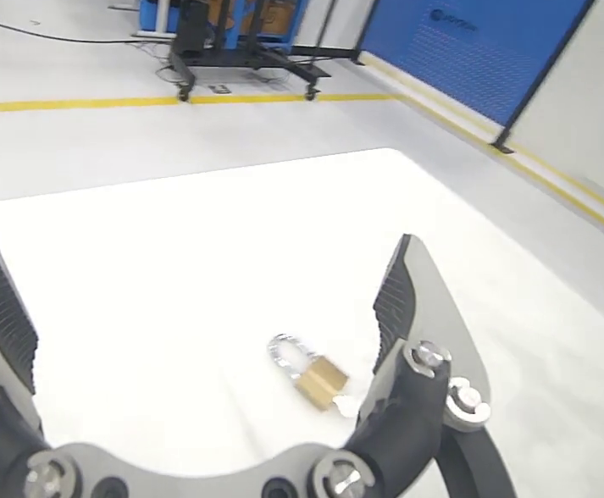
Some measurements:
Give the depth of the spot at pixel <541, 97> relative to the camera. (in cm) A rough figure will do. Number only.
297

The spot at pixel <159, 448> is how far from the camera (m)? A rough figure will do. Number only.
0.31

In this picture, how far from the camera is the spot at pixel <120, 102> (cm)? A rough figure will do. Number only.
203

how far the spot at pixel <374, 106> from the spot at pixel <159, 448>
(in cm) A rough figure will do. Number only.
308

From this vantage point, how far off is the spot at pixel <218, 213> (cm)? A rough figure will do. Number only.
52

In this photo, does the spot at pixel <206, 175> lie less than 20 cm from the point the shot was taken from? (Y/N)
N

